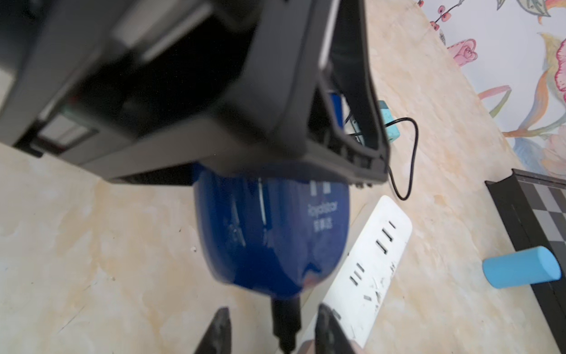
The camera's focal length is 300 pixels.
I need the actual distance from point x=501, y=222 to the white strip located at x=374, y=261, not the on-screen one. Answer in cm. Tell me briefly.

Just about 27.0 centimeters.

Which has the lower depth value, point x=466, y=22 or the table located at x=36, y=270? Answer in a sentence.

The table located at x=36, y=270 is nearer.

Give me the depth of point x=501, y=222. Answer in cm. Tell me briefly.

Approximately 41.7 centimeters.

